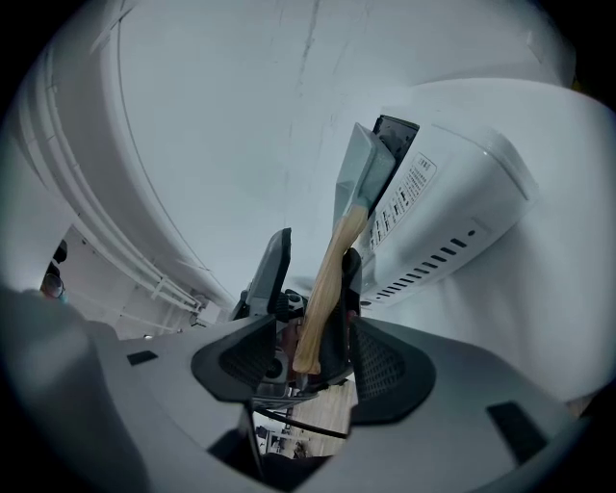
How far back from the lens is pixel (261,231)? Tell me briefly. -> It's 89.4 cm away.
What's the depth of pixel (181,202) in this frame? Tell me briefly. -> 84.9 cm or so.
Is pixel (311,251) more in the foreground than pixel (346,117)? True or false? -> False.
